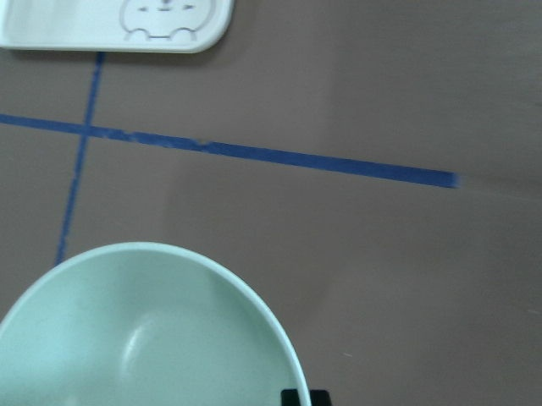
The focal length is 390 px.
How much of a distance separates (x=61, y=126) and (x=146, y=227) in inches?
5.88

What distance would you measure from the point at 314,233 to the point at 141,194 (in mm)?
157

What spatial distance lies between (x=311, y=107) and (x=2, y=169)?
33.6cm

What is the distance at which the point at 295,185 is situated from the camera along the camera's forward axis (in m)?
0.28

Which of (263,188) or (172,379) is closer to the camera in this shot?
(172,379)

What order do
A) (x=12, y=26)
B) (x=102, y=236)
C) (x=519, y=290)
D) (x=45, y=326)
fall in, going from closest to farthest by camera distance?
(x=45, y=326) → (x=519, y=290) → (x=102, y=236) → (x=12, y=26)

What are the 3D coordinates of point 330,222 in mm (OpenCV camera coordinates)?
(40, 15, 270)

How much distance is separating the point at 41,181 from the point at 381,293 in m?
0.33

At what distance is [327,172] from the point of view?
0.902 feet

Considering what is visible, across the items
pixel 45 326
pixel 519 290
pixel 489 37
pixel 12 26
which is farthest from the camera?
pixel 12 26

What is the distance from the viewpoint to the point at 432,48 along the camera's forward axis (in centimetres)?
25.8

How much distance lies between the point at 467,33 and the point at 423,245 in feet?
0.46

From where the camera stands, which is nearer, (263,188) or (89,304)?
(89,304)

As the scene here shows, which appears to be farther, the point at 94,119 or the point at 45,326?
the point at 94,119

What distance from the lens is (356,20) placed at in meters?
0.28

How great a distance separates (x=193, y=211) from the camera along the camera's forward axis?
0.31 m

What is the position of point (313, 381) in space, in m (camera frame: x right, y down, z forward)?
(0.028, 0.120, 0.261)

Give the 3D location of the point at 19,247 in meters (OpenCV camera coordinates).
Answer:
(-0.249, 0.045, 0.384)

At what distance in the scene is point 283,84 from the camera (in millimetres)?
296

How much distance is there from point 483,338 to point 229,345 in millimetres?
150

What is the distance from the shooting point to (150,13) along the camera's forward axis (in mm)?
353

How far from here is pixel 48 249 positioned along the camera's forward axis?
0.37 metres

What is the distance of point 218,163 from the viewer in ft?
1.01
